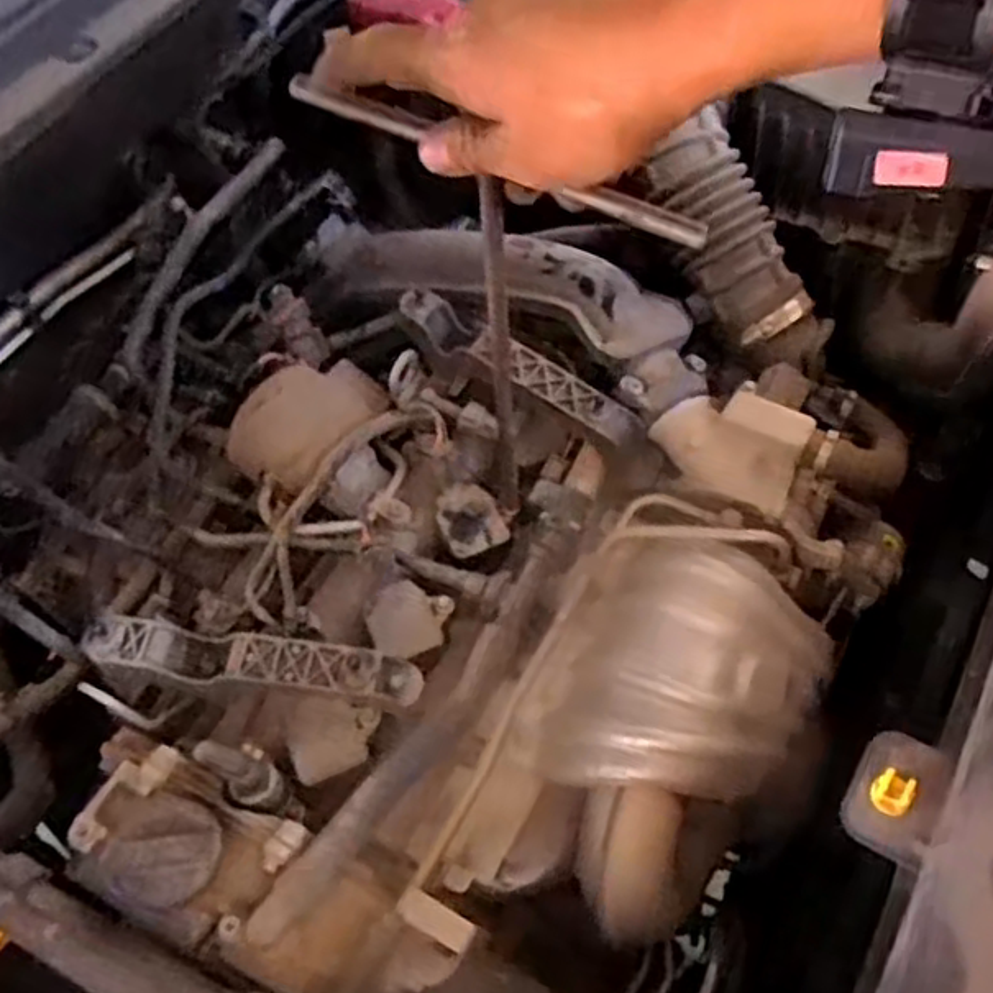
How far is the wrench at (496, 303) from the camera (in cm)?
52.9
